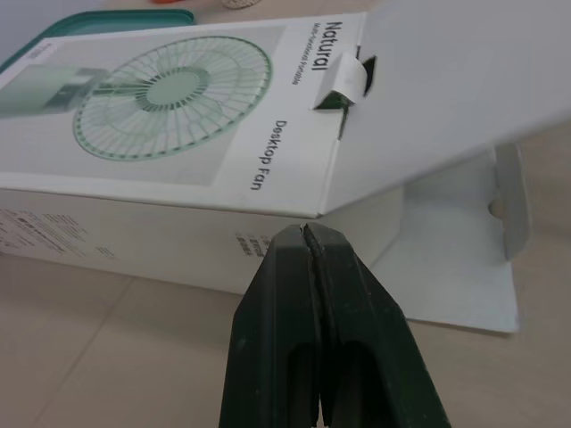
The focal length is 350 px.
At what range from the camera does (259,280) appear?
0.228ft

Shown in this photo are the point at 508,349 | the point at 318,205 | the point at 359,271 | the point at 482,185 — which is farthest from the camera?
the point at 482,185

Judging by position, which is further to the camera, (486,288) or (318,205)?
(486,288)

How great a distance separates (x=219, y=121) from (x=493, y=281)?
15.1 centimetres

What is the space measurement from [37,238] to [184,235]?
0.104 meters

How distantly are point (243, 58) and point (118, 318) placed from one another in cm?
15.6

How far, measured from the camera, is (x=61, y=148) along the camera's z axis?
155 mm

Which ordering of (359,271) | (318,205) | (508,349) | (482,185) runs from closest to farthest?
(359,271) < (318,205) < (508,349) < (482,185)

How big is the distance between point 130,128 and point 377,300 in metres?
0.136

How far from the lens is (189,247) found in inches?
6.03

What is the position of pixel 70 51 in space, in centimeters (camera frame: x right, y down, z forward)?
(-13.4, -10.2, 21.4)

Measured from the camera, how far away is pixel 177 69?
0.588 ft

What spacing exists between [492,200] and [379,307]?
0.170m

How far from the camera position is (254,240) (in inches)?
5.31

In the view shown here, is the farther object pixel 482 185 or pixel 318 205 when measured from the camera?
pixel 482 185

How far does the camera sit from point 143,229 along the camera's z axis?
0.488ft

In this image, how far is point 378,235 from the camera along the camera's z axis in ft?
0.549

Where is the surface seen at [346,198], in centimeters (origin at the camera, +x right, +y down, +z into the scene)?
(2.0, -0.6, 11.5)

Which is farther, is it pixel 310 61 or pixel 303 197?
pixel 310 61

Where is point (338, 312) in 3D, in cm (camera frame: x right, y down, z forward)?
(0.9, 1.7, 6.1)

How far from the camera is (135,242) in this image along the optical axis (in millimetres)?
162

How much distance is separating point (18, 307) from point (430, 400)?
9.69 inches

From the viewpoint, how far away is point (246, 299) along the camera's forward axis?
0.220 feet
